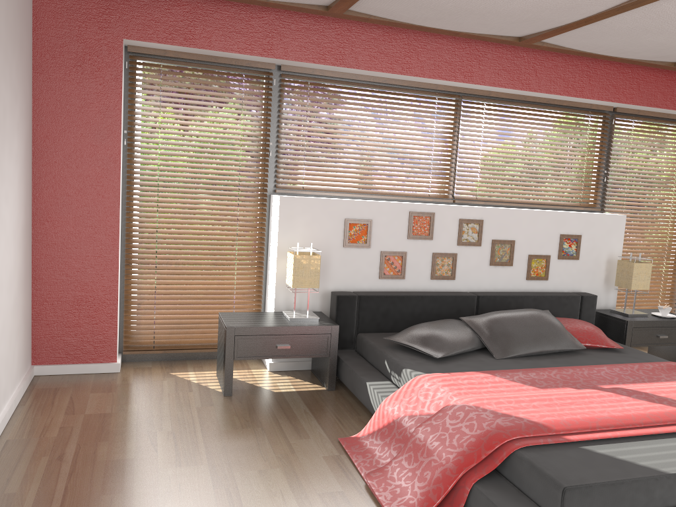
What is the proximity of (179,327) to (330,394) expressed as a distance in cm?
120

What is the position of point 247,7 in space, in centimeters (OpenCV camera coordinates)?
(-58, -159, 378)

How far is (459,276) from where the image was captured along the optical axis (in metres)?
4.39

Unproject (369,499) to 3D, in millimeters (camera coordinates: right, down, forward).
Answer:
(131, 1024, 2438)

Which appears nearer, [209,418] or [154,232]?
[209,418]

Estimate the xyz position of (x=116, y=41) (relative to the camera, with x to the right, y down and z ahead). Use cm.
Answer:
(-135, -129, 357)

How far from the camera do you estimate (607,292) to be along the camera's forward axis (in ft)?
15.9

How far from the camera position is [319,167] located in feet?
14.1

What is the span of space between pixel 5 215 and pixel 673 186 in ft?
17.2

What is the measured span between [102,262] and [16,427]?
1139 millimetres

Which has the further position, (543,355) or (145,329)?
(145,329)

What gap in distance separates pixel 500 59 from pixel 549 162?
3.38ft

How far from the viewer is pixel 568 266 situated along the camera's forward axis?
4691 millimetres

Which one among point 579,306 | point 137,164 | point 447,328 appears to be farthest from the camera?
point 579,306

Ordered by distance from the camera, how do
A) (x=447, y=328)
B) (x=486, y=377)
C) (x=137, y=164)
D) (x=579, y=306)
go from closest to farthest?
(x=486, y=377) → (x=447, y=328) → (x=137, y=164) → (x=579, y=306)

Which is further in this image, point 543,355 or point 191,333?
point 191,333

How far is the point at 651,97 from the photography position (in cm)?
485

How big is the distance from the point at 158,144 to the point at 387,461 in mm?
2550

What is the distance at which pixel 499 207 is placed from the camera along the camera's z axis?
4630 millimetres

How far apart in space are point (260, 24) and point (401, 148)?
4.42ft

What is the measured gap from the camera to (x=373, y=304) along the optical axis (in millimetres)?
4001

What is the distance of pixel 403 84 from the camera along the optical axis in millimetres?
4340

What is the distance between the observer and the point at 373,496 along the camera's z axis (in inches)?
97.1
